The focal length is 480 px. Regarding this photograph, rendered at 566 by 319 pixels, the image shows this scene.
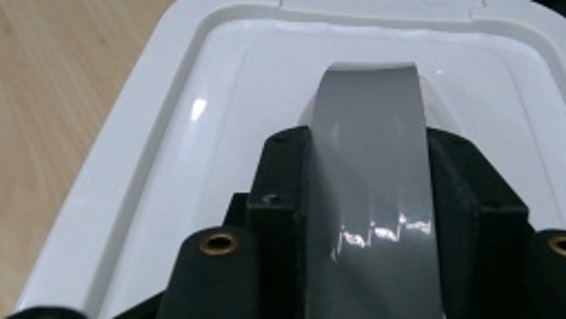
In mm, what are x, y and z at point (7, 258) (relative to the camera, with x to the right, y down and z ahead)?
(-147, 53, 272)

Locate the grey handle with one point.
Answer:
[369,198]

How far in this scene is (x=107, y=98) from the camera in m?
0.349

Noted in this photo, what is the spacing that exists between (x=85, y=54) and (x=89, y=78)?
0.031 meters

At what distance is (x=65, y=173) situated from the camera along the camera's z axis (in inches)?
12.08

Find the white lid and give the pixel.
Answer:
[180, 153]

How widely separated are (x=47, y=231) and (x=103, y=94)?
11.3 cm

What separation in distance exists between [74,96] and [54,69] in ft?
0.121

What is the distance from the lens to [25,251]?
27.5cm

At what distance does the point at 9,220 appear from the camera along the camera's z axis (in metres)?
0.288

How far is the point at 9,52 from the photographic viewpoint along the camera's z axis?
1.252 feet

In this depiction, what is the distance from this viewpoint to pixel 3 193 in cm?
29.9

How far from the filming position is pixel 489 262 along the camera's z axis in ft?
0.234

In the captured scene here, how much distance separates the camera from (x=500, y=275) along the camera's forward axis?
0.072 m

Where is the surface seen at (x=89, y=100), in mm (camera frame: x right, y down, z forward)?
(-135, -42, 348)
